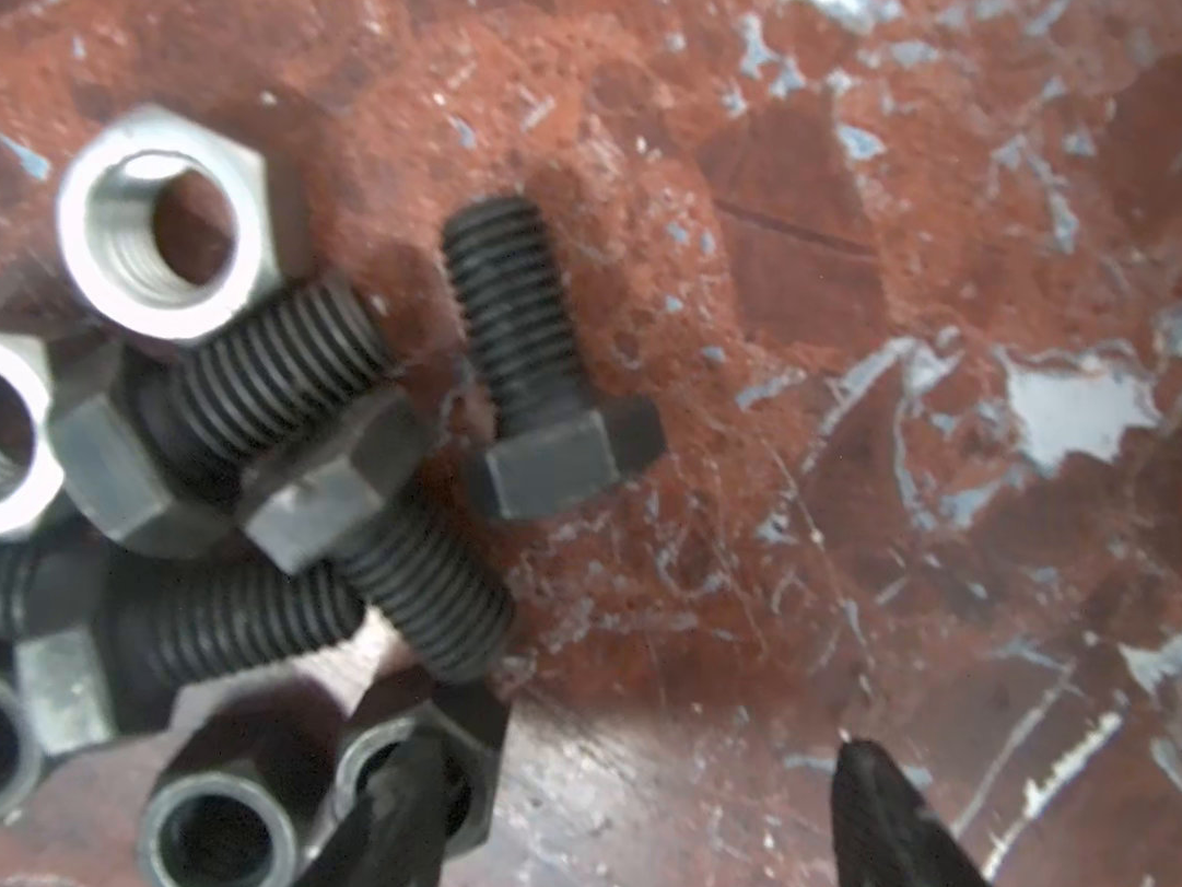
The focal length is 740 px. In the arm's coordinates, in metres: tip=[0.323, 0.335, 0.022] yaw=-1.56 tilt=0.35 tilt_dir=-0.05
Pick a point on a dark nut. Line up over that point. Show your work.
Dark nut: at (481, 740)
Spot straight below the gripper: (622, 712)
Offset right in the image ≈ -0.018 m
Offset up in the image ≈ 0.003 m
Image right, in the arm's axes = (cos(yaw), sin(yaw)) = (cos(-1.56), sin(-1.56)) = (0.011, -1.000)
Image up, in the arm's axes = (-sin(yaw), cos(yaw)) = (1.000, 0.011)
Move = offset right × image right + offset up × image up = -0.018 × (0.011, -1.000) + 0.003 × (1.000, 0.011) = (0.003, 0.018) m
Goal = tip + move = (0.323, 0.335) + (0.003, 0.018) = (0.326, 0.353) m
Distance to move = √(0.003² + 0.018²) = 0.018 m
Lined up to begin with (within 0.02 m)? 0.018 < 0.02, so yes
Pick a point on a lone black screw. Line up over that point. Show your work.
Lone black screw: at (535, 360)
Spot straight below the gripper: (622, 712)
Offset right in the image ≈ -0.009 m
Offset up in the image ≈ 0.051 m
Image right, in the arm's axes = (cos(yaw), sin(yaw)) = (cos(-1.56), sin(-1.56)) = (0.011, -1.000)
Image up, in the arm's axes = (-sin(yaw), cos(yaw)) = (1.000, 0.011)
Move = offset right × image right + offset up × image up = -0.009 × (0.011, -1.000) + 0.051 × (1.000, 0.011) = (0.051, 0.010) m
Goal = tip + move = (0.323, 0.335) + (0.051, 0.010) = (0.374, 0.345) m
Distance to move = √(0.051² + 0.010²) = 0.052 m
Lined up to begin with (within 0.02 m)? 0.052 ≥ 0.02, so no
